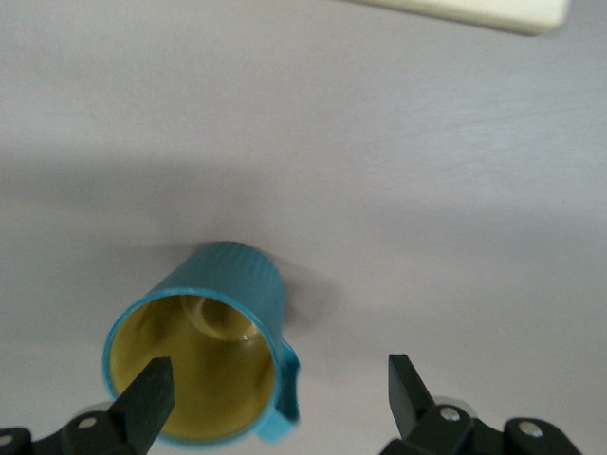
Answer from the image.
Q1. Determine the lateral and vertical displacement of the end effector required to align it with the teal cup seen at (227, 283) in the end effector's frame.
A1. 1.1 in left, 1.2 in up

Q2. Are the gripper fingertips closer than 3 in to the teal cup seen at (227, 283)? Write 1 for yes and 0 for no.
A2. 1

